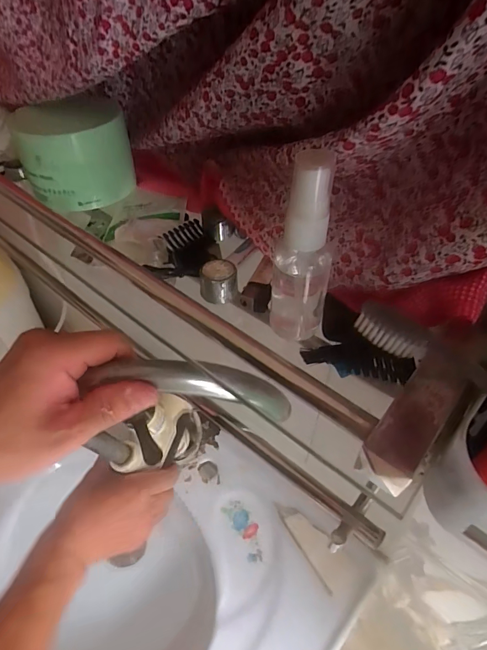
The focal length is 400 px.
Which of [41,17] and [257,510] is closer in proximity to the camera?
[41,17]

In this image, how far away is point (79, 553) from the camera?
0.385 m

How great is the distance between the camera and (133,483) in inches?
17.10

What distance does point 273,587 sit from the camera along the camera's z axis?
47.7 cm

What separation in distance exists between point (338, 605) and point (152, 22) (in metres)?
0.565

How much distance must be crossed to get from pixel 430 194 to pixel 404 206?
0.048ft

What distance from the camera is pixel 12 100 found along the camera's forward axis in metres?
0.336

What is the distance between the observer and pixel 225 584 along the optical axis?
0.488 m

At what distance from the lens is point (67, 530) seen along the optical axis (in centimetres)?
39.1

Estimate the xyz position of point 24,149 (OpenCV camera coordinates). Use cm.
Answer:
(-16.4, -13.1, 29.7)

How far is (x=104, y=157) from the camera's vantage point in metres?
0.312

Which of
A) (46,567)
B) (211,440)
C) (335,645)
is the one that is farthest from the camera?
(211,440)

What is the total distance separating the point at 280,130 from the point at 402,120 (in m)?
0.083

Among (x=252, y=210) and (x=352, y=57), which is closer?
(x=352, y=57)

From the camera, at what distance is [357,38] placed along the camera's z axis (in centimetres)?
16.6

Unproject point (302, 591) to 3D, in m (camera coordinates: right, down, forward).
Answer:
(0.070, 0.314, 0.468)

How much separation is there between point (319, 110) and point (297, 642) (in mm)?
512

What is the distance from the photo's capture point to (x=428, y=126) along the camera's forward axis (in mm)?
169

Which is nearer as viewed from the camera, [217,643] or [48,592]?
[48,592]

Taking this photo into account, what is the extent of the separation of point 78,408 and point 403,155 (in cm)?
22.3

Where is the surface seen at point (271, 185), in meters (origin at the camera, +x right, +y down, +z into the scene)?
(0.019, -0.093, 0.265)

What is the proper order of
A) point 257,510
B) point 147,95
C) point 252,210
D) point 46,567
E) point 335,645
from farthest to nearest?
1. point 257,510
2. point 335,645
3. point 46,567
4. point 147,95
5. point 252,210

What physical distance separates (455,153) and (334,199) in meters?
0.071
